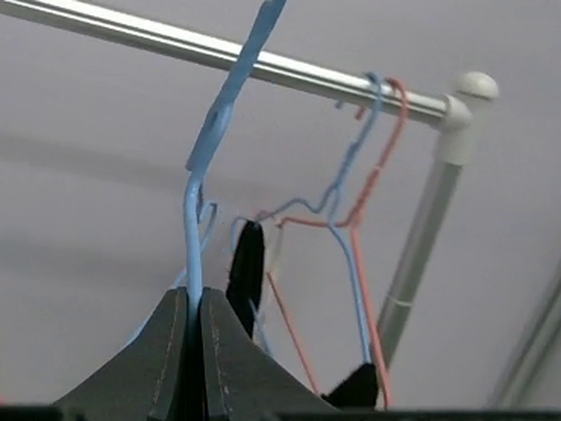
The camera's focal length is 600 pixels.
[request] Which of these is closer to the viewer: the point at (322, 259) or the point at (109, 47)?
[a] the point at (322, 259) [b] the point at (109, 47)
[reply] b
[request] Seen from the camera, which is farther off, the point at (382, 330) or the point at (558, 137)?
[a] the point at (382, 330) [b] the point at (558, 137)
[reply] b
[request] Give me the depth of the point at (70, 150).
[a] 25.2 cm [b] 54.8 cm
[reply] b
